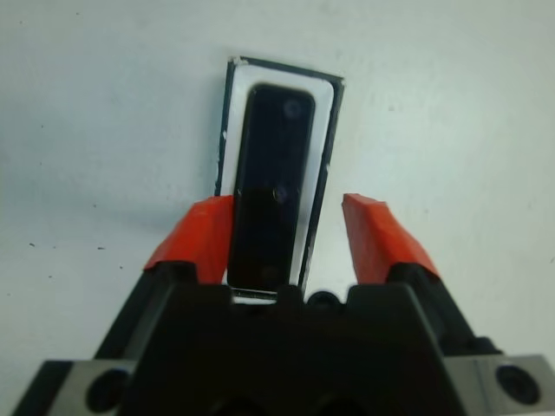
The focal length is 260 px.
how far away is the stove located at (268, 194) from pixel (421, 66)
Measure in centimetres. not in view
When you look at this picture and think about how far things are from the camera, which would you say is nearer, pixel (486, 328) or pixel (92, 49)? pixel (92, 49)
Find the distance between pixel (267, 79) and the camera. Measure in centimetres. approx. 11.1 centimetres
